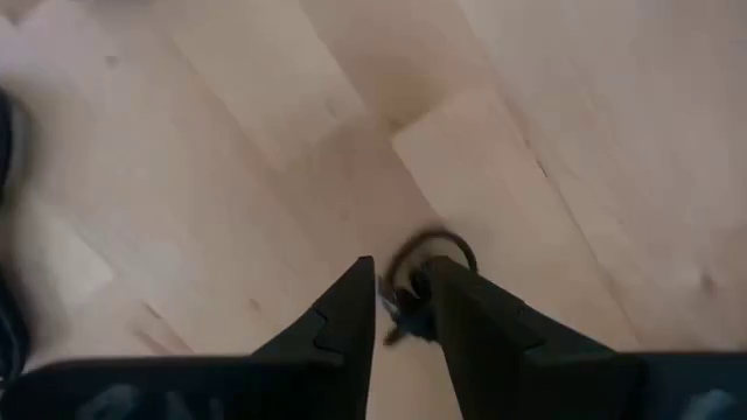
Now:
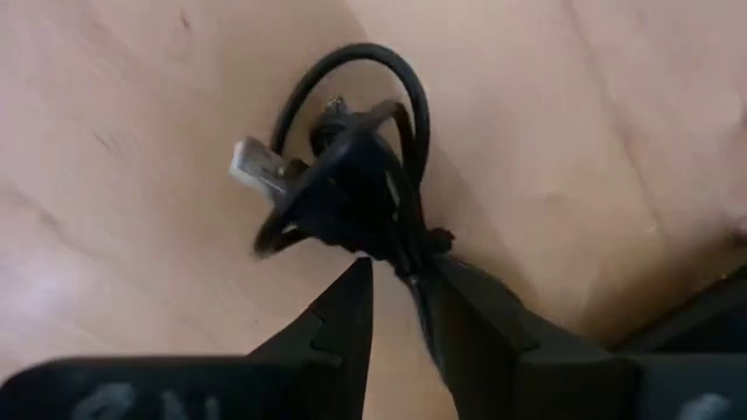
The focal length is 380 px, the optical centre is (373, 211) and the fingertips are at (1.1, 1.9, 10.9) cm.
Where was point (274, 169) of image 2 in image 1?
[391, 295]
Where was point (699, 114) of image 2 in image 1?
[668, 276]
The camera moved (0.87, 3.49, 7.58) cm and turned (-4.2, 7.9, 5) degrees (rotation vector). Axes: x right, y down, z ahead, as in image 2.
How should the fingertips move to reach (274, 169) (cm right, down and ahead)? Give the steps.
In image 1: (391, 295)
Lens distortion: small
Without the rotation = (391, 295) rotated by (4.2, -7.9, -5) degrees = (345, 267)
Parallax in y = 267 - 169 = 98 px
Pixels from centre = 267 - 211 = 56 px
Depth = (focal length * move down - pixels from centre * move ahead) / parallax = (380 * 3.49 - 56 * 7.58) / 98 = (1326.2 - 424.48) / 98 = 901.72 / 98 = 9.2 cm
Right of the camera = (x - centre x) * depth / focal length = (274 - 373) * 9.2 / 380 = -2.4 cm
Down from the camera = (y - centre y) * depth / focal length = (169 - 211) * 9.2 / 380 = -1.0 cm
Offset = (right, down, depth) - fingertips = (-2.4, -1.0, 9.2) - (1.1, 1.9, 10.9) = (-3.5, -2.9, -1.7) cm
If I closed now, would that point be between the fingertips? no
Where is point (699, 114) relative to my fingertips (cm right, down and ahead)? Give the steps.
In image 1: (668, 276)
Lens distortion: small
Without the rotation = (668, 276) rotated by (4.2, -7.9, -5) degrees = (593, 222)
Parallax in y = 222 - 114 = 108 px
Pixels from centre = 222 - 211 = 11 px
Depth = (focal length * move down - pixels from centre * move ahead) / parallax = (380 * 3.49 - 11 * 7.58) / 108 = (1326.2 - 83.38) / 108 = 1242.82 / 108 = 11.5 cm
Right of the camera: about 10.0 cm
Down from the camera: about -3.0 cm
Offset = (right, down, depth) - fingertips = (10.0, -3.0, 11.5) - (1.1, 1.9, 10.9) = (8.9, -4.9, 0.6) cm
If I closed now, would that point be between the fingertips? no
